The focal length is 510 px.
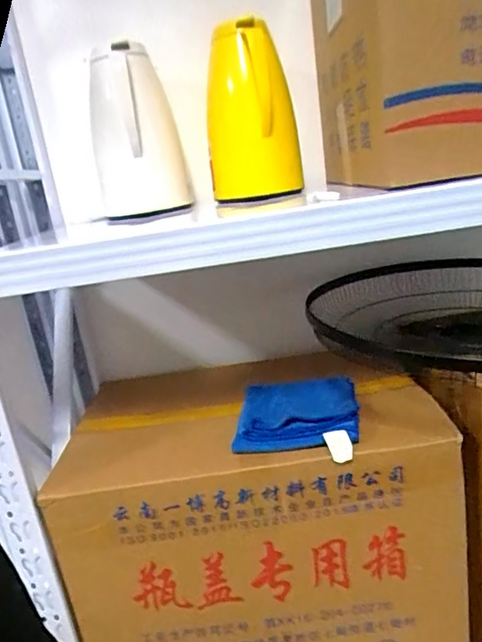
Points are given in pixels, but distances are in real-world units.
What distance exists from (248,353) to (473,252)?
471 millimetres

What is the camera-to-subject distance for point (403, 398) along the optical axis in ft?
2.627

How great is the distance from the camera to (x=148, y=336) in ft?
3.453

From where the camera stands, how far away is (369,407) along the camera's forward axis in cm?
79.2

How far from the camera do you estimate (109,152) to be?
2.758 feet

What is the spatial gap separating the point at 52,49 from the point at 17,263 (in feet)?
1.591

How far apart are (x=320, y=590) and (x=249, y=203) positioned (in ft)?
1.947

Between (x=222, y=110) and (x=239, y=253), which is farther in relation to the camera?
(x=222, y=110)

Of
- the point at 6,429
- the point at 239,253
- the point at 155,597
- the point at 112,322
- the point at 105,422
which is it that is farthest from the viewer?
the point at 112,322

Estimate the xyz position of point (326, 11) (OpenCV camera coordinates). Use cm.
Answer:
(14.0, -50.7, 83.9)

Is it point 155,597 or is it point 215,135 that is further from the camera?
point 215,135

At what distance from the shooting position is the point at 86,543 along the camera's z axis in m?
0.714

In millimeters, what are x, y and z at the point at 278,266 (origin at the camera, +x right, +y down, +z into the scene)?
(72, -104, 982)

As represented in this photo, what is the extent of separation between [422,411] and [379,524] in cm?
17.1

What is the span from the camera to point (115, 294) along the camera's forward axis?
3.405 feet

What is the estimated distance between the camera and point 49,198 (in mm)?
974

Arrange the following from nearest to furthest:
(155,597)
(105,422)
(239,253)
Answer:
(239,253) → (155,597) → (105,422)

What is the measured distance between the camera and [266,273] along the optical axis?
1002mm

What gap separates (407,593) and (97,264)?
635 mm

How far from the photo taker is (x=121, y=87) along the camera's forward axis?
80.0 centimetres

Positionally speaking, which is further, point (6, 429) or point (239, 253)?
point (6, 429)

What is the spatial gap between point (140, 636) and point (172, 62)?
922 mm

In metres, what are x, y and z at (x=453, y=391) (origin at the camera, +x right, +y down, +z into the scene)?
(0.322, 0.107, 0.774)
